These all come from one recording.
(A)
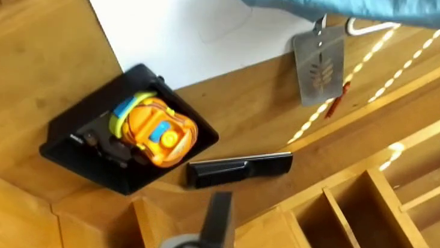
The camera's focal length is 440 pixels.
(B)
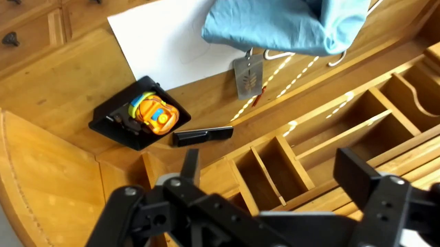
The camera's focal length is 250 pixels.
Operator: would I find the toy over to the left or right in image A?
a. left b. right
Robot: a. left
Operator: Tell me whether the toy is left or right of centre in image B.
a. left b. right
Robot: a. left
